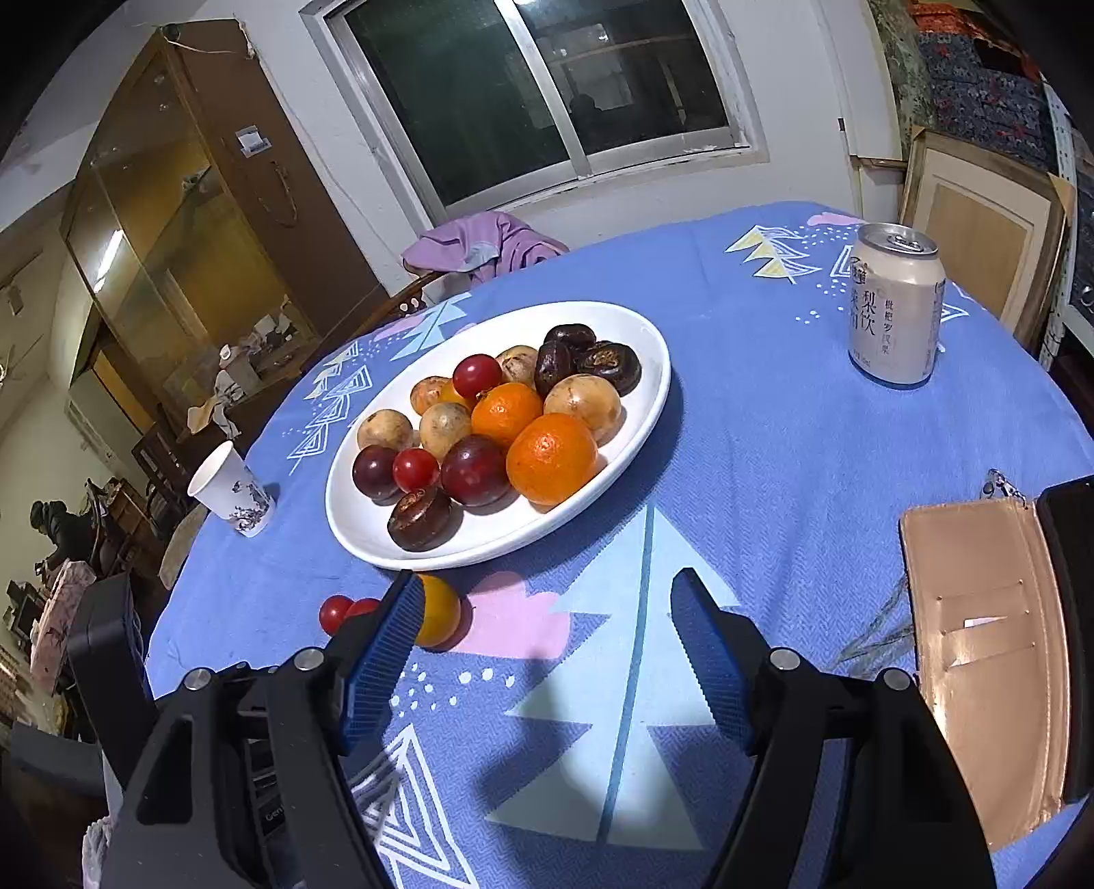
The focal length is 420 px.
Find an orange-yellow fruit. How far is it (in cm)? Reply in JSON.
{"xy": [552, 458], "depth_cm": 19.6}
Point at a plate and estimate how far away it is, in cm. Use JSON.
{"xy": [359, 523], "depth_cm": 25.6}
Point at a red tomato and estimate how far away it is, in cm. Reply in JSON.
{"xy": [332, 613], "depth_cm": 21.1}
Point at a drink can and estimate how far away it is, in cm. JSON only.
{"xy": [883, 260], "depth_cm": 15.2}
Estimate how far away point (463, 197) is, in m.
1.247
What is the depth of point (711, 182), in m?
0.978
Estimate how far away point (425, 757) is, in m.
0.157
